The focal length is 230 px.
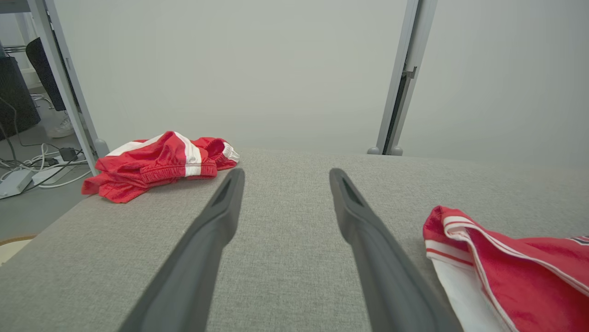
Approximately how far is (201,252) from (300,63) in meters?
0.676

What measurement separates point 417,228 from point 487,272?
84 millimetres

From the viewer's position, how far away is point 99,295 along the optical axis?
182 mm

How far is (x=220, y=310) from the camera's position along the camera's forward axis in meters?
0.176

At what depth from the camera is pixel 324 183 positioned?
0.336 meters

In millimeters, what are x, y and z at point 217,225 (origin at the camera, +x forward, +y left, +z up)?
(78, 29, -19)

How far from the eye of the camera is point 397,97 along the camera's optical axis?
0.706m

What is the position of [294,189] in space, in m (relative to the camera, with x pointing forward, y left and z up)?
(0.321, 0.002, -0.024)

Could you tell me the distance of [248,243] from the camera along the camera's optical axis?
234 mm

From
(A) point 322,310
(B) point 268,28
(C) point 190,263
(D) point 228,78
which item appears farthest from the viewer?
(D) point 228,78

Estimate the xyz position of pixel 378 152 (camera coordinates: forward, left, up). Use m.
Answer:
(0.771, -0.292, 0.074)

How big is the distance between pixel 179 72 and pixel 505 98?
40.76 inches

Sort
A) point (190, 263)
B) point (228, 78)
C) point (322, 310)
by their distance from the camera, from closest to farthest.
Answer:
1. point (190, 263)
2. point (322, 310)
3. point (228, 78)

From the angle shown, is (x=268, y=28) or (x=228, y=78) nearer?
(x=268, y=28)

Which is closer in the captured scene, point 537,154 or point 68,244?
point 68,244

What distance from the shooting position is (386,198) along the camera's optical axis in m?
0.303

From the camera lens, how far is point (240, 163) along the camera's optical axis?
15.54 inches

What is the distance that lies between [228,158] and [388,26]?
56.9 centimetres

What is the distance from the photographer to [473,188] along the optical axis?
0.332 meters

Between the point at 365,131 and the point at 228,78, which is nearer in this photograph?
the point at 228,78

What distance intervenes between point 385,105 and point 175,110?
2.287 ft

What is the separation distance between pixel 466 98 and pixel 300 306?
80.7 cm

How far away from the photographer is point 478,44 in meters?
0.596
